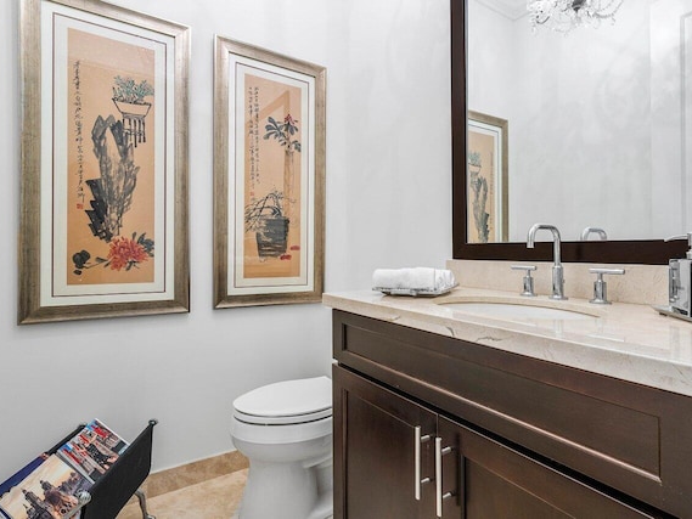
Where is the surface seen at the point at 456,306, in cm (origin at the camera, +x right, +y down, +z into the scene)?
(32, 14, 122)

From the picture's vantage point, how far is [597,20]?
1.18 metres

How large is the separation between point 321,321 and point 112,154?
1.18 m

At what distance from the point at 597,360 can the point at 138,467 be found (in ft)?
4.86

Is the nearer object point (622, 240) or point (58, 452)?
point (622, 240)

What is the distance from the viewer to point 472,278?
1.51m

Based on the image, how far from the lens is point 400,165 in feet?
6.41

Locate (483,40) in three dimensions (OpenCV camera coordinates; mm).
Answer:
(498, -792, 1510)

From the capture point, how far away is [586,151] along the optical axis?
1.20 metres

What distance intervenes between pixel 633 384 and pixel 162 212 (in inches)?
66.0

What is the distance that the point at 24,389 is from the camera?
1.49 metres

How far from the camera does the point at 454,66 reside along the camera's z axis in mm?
1586

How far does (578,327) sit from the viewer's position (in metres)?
0.73

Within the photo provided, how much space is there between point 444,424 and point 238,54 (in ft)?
5.77

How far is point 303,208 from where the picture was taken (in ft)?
6.79

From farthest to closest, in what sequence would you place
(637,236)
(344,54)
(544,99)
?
(344,54)
(544,99)
(637,236)

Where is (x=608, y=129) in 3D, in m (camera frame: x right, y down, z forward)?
(0.72, -0.36, 1.14)

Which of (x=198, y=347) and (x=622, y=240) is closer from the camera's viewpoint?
(x=622, y=240)

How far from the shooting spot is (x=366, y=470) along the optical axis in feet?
3.58

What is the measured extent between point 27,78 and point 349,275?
1.51m

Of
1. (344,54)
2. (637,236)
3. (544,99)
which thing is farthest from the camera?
(344,54)

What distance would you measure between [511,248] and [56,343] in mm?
1650

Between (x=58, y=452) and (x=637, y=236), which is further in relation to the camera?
(x=58, y=452)
